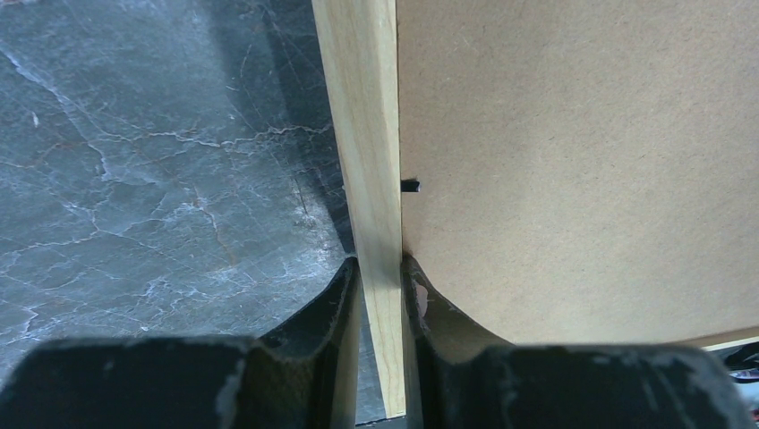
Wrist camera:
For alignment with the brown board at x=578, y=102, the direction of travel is right.
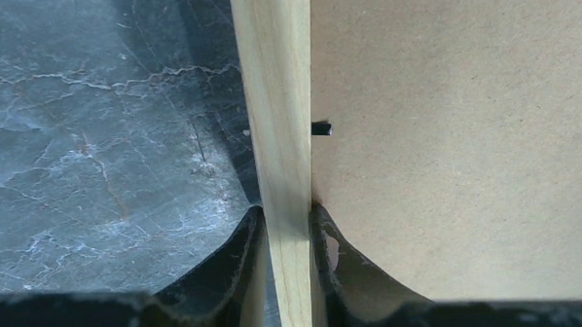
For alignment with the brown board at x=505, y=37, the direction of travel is right.
